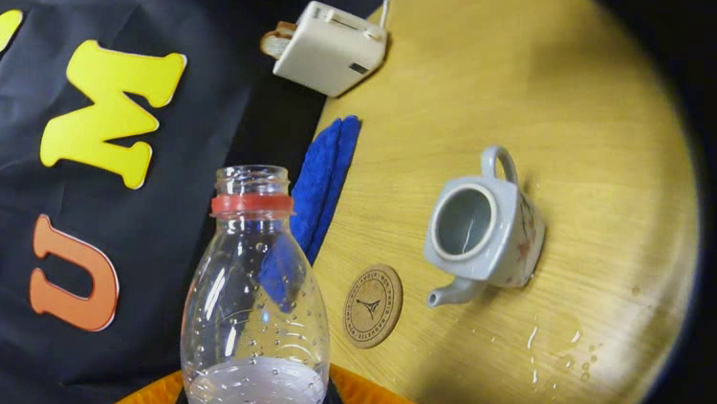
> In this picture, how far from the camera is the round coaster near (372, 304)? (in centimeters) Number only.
27.9
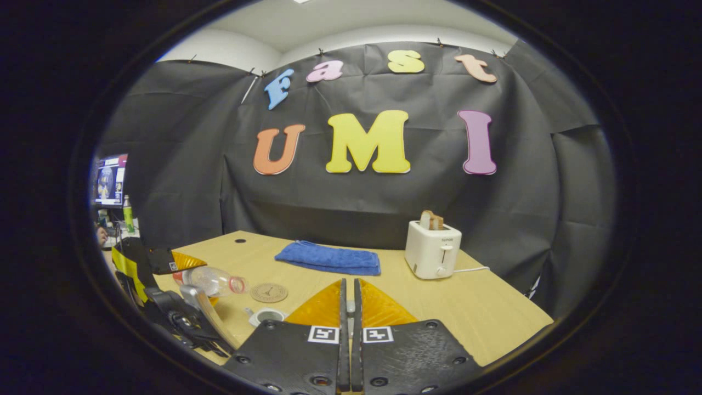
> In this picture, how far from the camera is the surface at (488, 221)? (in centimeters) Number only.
53.0
